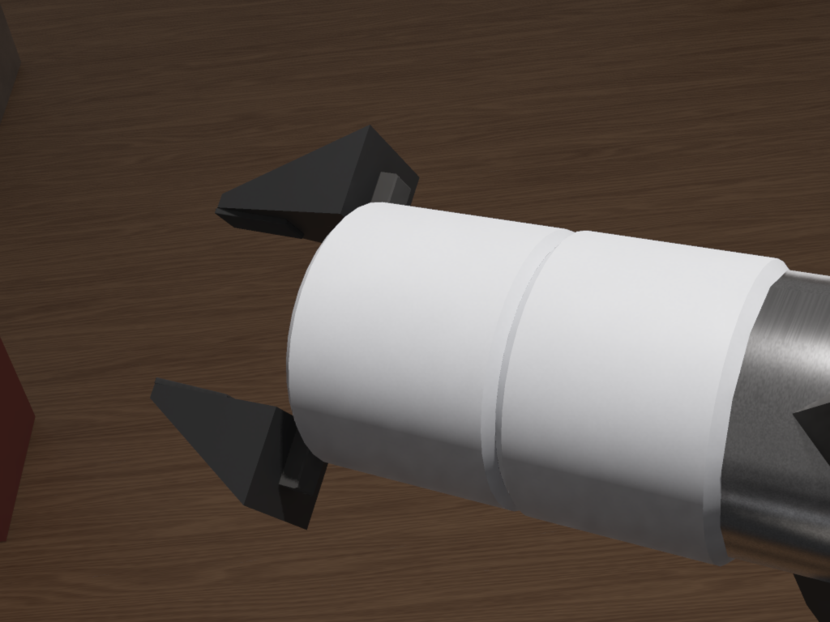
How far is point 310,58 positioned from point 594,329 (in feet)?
7.40

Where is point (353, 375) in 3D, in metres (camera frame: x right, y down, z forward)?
(-0.015, 0.016, 0.322)

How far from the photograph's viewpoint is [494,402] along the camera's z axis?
0.31 meters

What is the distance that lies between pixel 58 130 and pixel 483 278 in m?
2.21

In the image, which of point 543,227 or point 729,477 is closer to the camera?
point 729,477

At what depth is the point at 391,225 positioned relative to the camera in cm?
33.7

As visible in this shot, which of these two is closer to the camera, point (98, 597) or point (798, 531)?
point (798, 531)

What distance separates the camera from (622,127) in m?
2.22

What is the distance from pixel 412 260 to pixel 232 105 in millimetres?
2128

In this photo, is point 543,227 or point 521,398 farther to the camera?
point 543,227

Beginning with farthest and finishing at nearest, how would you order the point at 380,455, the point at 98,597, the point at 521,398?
the point at 98,597 → the point at 380,455 → the point at 521,398

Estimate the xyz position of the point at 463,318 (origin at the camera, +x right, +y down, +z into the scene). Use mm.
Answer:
(11, 2, 310)

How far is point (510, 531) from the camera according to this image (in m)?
1.62

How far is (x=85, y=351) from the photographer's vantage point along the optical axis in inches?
76.60

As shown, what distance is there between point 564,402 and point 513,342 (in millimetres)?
19

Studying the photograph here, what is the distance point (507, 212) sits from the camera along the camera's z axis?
2084mm

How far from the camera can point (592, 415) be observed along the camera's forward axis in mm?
293

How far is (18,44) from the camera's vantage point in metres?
2.64

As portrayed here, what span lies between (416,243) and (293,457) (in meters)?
0.07

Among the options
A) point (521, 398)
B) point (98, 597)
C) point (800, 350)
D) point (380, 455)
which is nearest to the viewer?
point (800, 350)

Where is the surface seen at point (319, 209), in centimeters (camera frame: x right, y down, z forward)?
(-2.7, -2.8, 36.3)

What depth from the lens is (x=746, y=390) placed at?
28.0cm

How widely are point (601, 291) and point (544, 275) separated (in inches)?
0.61
